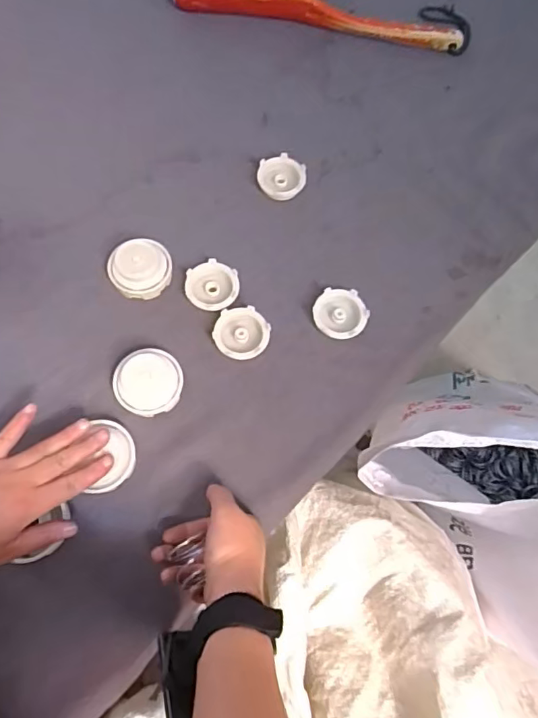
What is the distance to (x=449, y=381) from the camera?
2.651ft

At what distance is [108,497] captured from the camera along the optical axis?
0.439 metres

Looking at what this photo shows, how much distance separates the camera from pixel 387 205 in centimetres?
57.5

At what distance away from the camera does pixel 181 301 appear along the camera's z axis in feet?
1.668

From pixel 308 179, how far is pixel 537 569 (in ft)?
1.721

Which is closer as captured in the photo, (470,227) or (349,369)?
(349,369)

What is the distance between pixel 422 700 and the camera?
0.446 metres

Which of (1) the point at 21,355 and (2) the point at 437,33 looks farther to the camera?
(2) the point at 437,33

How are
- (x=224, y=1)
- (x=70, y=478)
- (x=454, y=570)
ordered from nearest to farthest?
(x=70, y=478), (x=454, y=570), (x=224, y=1)

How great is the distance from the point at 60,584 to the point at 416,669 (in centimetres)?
32.1

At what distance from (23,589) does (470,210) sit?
0.579 m

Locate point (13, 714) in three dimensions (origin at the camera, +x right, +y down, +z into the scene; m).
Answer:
(-0.198, 0.275, 0.393)

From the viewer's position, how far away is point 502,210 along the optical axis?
0.581 m

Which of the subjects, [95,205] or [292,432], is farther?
[95,205]

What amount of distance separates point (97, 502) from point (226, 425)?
0.421 feet

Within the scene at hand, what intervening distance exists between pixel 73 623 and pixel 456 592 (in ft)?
1.148

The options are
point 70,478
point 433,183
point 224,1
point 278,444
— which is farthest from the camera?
point 224,1

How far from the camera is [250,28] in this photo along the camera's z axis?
2.172ft

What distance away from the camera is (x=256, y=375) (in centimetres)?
48.1

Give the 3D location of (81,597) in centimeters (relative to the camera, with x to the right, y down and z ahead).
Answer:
(-15.4, 19.5, 41.6)

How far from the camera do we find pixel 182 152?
0.591 m

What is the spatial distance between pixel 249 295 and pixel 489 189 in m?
0.316

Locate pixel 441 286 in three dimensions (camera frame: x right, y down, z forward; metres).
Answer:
(0.181, -0.076, 0.536)
